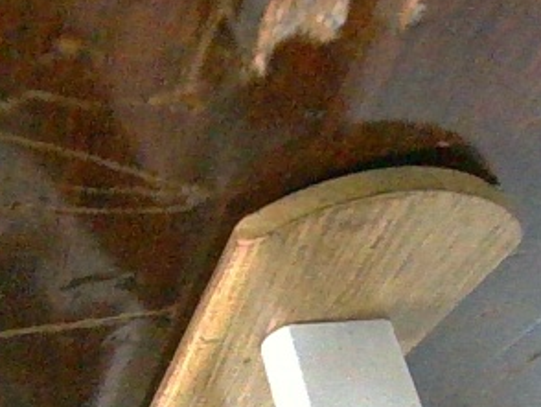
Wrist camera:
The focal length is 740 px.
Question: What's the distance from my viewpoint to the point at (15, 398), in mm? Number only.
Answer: 81

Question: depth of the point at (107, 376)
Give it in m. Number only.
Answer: 0.080

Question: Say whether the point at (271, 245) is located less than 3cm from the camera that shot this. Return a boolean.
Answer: False

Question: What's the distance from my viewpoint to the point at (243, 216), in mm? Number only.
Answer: 63

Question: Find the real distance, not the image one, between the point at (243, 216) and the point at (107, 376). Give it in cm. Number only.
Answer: 3.0

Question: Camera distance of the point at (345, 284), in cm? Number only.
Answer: 6.7

